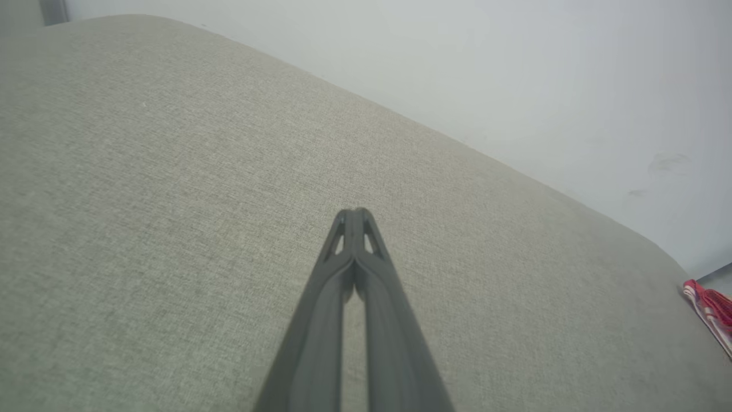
Pixel (116, 171) appears at a camera distance of 0.182 m.
Of pixel (441, 237) and pixel (533, 38), the camera is closer to pixel (441, 237).
Judging by eye, pixel (96, 36) is 0.291 m from the camera.
The distance separating pixel (116, 171) and pixel (441, 237) is roughly 0.257 m.
Looking at pixel (132, 335) and pixel (474, 71), what sits nearer the lens is pixel (132, 335).
The actual distance between pixel (96, 36) and pixel (474, 71) is close to 0.608 m.
Looking through the camera, pixel (323, 201) is about 0.234 m away.
